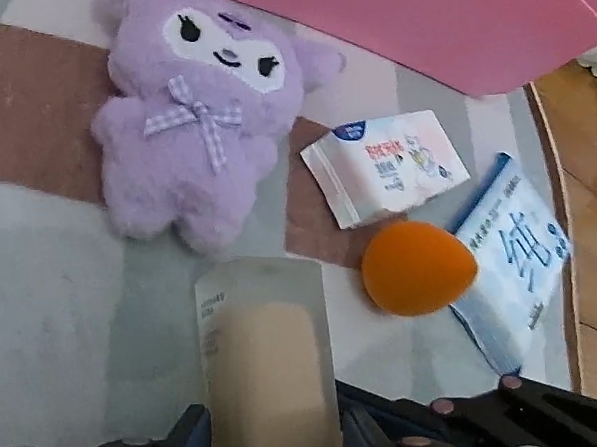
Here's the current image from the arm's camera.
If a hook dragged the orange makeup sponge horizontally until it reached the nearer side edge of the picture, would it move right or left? right
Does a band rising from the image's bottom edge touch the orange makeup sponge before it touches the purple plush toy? yes
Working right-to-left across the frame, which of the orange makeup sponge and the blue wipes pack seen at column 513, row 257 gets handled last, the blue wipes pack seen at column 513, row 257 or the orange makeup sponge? the orange makeup sponge
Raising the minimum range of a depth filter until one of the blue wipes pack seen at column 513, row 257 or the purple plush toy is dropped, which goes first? the purple plush toy
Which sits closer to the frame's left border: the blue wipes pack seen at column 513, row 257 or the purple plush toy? the purple plush toy
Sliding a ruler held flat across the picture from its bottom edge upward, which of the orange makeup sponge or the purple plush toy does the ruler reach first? the orange makeup sponge
